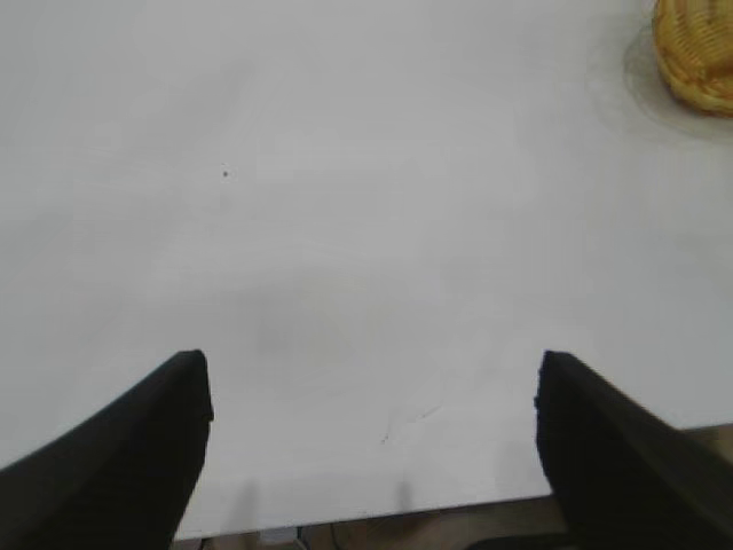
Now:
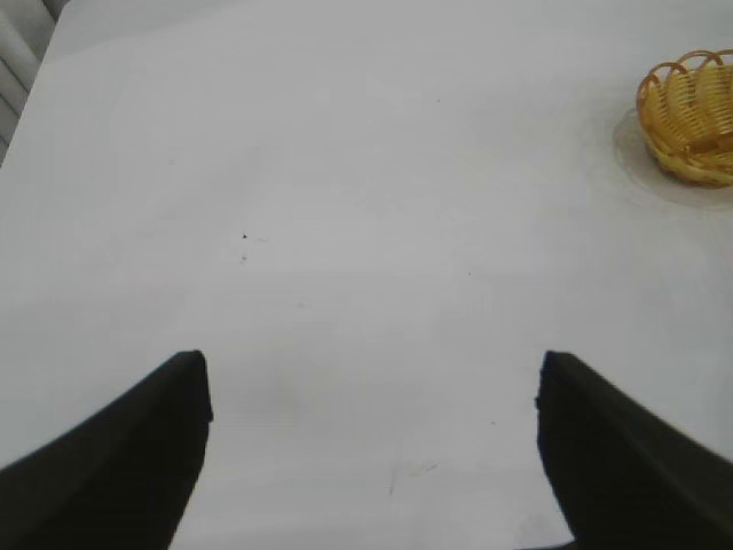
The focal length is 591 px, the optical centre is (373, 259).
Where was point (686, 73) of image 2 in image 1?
out of view
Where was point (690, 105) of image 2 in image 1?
[708, 23]
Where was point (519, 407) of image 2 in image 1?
[514, 353]
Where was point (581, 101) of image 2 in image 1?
[590, 17]
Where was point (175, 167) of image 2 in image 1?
[148, 94]
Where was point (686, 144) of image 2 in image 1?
[702, 69]
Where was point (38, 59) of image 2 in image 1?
out of view
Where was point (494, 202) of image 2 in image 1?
[493, 133]
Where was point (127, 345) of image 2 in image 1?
[107, 291]
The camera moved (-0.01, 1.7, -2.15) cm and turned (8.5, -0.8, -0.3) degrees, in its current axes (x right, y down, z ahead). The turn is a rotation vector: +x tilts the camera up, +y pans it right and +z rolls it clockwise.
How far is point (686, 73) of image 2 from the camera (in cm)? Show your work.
Match in image 1: out of view, so can't triangulate
Depth by eye ≈ 44.2 cm
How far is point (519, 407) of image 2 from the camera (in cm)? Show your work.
Match in image 1: (514, 353)
Lens distortion: small
Corrected for the turn = (514, 353) rotated by (-8.5, 0.8, 0.3) degrees = (527, 447)
Parallax in y = 447 - 407 = 40 px
Pixels from centre = 447 - 259 = 188 px
Depth = (focal length × move down - pixels from centre × move ahead) / parallax = (591 × 1.7 - 188 × (-2.15)) / 40 = (1004.7 - (-404.2)) / 40 = 1408.9 / 40 = 35.2 cm
